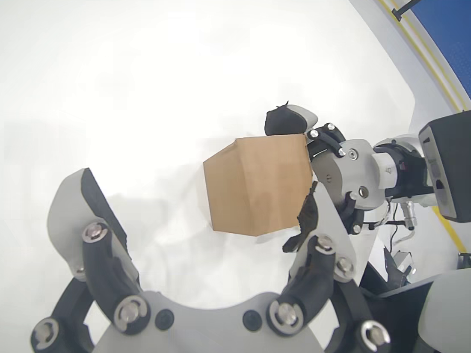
Edge to edge, the brown carton spans 10.5 cm.
In this image, the depth of the brown carton is roughly 16.5 cm.
